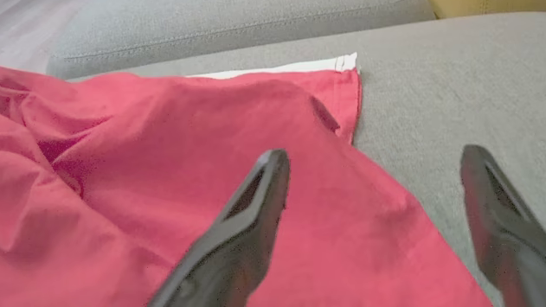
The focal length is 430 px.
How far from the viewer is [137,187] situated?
0.219 meters

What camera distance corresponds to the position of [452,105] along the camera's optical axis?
26.3 cm

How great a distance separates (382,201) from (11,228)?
6.16 inches

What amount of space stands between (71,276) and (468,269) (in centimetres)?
15.6

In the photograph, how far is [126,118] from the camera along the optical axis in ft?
0.717

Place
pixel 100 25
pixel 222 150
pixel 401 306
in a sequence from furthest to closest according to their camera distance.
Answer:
pixel 100 25 > pixel 222 150 > pixel 401 306

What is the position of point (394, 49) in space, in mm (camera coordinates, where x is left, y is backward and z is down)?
(-102, -350, -89)

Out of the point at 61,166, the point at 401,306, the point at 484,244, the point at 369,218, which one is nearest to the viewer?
the point at 484,244

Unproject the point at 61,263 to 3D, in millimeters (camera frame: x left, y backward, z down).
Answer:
(80, -189, 42)

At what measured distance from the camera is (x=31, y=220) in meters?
0.199

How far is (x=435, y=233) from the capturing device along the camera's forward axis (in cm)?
17.2

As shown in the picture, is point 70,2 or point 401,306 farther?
point 70,2

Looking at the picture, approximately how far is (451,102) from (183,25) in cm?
43.1

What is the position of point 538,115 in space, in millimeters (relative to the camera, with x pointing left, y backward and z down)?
(-165, -240, -23)

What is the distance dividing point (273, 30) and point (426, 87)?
1.130 ft

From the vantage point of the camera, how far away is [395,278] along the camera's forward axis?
0.166 meters

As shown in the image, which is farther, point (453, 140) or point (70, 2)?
point (70, 2)

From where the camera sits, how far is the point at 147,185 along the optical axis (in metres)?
0.218

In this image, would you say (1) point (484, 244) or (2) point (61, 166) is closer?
(1) point (484, 244)

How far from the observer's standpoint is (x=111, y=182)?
223mm

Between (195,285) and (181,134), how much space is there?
0.140 metres

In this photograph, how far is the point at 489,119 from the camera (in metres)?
0.245

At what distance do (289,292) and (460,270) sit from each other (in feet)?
0.219
